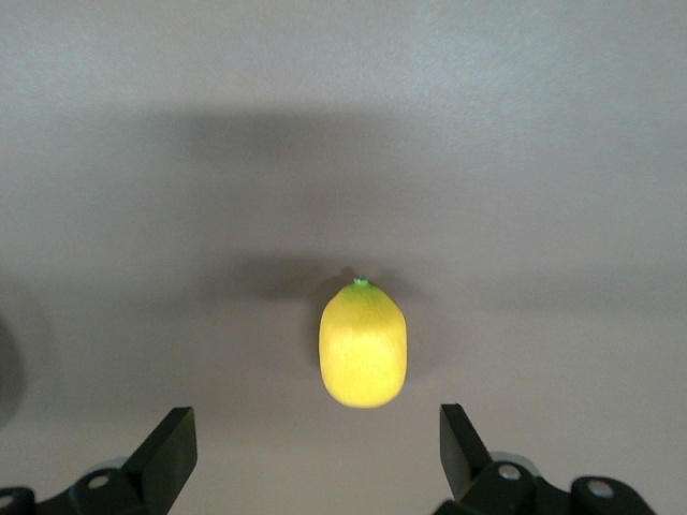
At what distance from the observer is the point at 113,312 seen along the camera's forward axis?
318mm

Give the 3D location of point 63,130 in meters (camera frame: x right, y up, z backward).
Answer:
(-0.187, 0.086, -0.273)

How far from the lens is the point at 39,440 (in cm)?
36.8

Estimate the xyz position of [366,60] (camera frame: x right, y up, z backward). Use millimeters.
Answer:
(12, 119, -247)

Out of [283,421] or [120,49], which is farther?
[283,421]

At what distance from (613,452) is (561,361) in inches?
3.96

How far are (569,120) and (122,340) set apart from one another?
13.94 inches

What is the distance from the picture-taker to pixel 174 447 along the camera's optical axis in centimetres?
13.0

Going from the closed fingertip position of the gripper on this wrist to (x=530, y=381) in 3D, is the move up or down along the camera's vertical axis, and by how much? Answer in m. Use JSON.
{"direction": "down", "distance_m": 0.033}

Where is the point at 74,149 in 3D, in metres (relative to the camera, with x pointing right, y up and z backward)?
(-0.183, 0.074, -0.277)

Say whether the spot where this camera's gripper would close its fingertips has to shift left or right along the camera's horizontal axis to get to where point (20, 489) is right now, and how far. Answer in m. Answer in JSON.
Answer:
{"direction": "left", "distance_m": 0.067}

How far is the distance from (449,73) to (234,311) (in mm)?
218

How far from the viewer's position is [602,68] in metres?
0.240

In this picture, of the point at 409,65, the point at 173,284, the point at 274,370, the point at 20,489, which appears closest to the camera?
the point at 20,489

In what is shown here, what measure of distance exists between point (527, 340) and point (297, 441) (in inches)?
7.99

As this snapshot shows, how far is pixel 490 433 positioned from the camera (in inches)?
13.15

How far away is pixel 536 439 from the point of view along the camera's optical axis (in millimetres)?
332

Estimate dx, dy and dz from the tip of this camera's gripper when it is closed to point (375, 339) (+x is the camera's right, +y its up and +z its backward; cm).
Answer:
(2.8, 1.1, -8.7)

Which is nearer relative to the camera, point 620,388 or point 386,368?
point 386,368

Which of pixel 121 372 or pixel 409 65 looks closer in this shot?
pixel 409 65

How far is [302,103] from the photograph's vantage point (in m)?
0.257

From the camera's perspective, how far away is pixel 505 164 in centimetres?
26.2

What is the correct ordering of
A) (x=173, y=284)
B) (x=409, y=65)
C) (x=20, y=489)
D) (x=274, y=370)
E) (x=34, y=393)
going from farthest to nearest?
(x=34, y=393) → (x=274, y=370) → (x=173, y=284) → (x=409, y=65) → (x=20, y=489)

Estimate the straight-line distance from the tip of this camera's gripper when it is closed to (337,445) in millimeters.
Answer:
209

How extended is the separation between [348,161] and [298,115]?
42 millimetres

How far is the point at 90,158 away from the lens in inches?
10.95

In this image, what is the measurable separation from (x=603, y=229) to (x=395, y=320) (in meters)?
0.151
